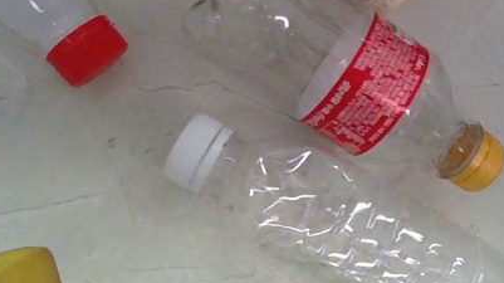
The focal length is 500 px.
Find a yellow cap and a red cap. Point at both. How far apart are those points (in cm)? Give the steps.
Yellow cap: pixel (483, 170), depth ≈ 22.8 cm
Red cap: pixel (96, 44), depth ≈ 20.0 cm
Difference in the image plane ≈ 17.7 cm
Depth difference = 22.8 − 20.0 = 2.8 cm
Straight-line distance = √(difference in the image plane² + depth difference²) = √(17.7² + 2.8²) = 17.9 cm
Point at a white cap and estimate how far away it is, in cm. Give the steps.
Position in the image: (196, 151)
Edges: (177, 184), (214, 119)
Apparent size = √((214 − 177)² + (184 − 119)²) = 75 px
True size ≈ 3.0 cm
Depth = focal length × true size ÷ apparent size = 500 × 3.0 ÷ 75 = 20.0 cm
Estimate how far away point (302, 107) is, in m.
0.21
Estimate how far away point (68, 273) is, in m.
0.20
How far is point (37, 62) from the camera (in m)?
0.22
